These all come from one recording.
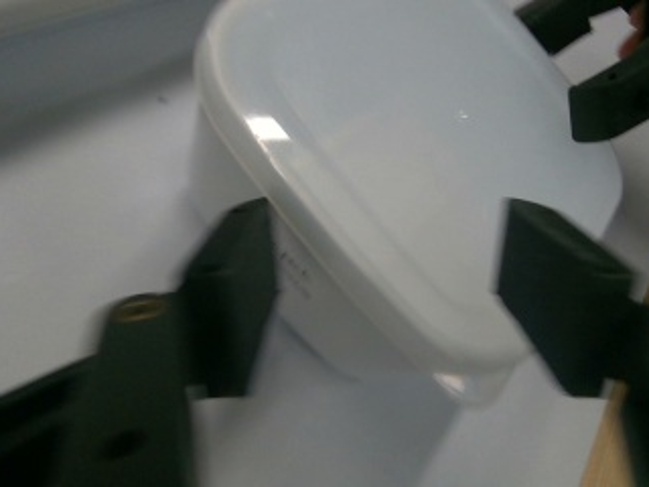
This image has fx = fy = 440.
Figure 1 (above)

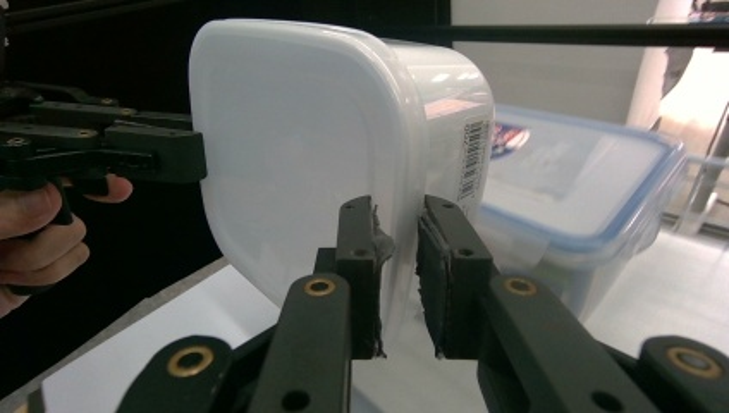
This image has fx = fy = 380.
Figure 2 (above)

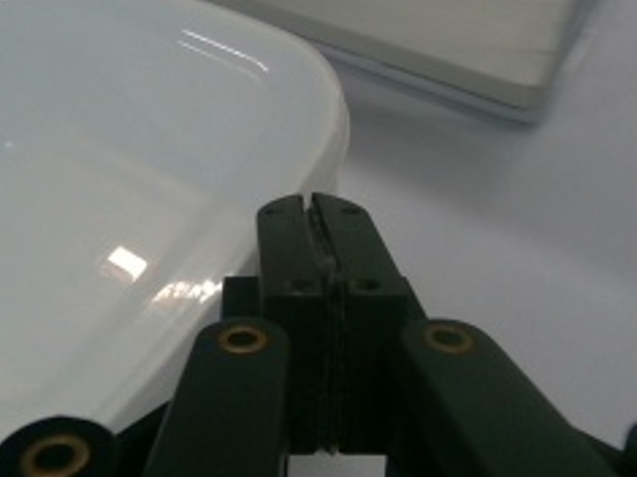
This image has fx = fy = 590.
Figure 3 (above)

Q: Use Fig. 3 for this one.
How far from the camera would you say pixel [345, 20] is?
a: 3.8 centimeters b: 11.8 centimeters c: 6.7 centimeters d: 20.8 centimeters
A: d
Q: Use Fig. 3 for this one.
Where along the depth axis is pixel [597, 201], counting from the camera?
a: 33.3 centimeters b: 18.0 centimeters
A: b
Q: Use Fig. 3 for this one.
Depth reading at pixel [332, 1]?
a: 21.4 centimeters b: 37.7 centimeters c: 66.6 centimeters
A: a
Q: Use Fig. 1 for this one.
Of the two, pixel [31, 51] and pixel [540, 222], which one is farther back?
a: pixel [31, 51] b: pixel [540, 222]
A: a
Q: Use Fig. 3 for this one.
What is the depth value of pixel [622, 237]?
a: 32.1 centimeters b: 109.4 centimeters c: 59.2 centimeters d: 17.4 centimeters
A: d
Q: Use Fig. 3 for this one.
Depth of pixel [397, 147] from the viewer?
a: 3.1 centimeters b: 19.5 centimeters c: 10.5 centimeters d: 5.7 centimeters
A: b
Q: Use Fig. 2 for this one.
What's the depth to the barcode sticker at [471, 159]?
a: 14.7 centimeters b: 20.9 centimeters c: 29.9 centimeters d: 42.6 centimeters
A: a
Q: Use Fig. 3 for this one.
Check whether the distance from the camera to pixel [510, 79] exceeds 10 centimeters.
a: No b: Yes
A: b
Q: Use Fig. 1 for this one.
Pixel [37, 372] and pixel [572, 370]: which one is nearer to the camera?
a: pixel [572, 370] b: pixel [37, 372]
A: a
